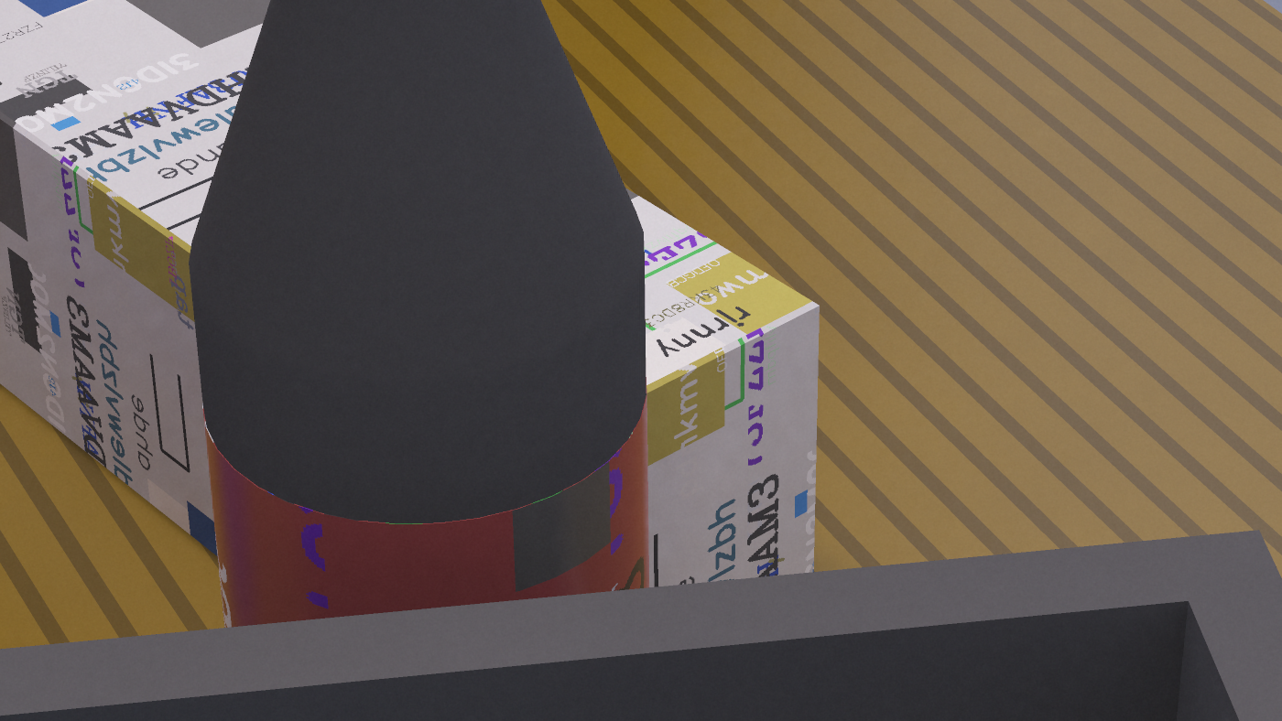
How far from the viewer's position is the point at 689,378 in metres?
0.566

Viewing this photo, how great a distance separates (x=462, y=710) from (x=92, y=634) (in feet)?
0.693

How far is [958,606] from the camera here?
42.5cm

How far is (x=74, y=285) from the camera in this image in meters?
0.636

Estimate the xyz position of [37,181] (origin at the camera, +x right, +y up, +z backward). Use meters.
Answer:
(-0.108, 0.032, -0.631)

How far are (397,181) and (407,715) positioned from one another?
0.216 feet

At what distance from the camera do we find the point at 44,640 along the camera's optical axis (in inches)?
24.24

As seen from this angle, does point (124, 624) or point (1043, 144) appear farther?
point (1043, 144)

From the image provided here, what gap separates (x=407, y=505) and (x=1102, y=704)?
0.301 ft

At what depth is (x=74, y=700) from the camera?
413 millimetres

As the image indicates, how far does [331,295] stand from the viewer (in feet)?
1.439

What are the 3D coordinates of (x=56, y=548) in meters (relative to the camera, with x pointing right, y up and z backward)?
(-0.106, -0.034, -0.637)

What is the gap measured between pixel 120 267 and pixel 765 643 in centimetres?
23.0

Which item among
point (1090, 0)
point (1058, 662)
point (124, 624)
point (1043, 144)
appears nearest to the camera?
point (1058, 662)

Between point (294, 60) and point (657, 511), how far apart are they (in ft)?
0.526

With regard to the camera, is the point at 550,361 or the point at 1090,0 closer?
the point at 550,361

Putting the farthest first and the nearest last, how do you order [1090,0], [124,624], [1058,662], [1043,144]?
[1090,0], [1043,144], [124,624], [1058,662]

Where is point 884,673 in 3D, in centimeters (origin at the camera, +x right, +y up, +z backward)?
(2.9, -3.8, -42.5)

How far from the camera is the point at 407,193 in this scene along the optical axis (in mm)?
434

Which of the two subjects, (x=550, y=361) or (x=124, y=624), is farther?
(x=124, y=624)

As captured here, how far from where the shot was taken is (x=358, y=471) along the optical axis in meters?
0.449

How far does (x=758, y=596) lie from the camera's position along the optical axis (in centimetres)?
42.7

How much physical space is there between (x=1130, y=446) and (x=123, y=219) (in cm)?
19.2
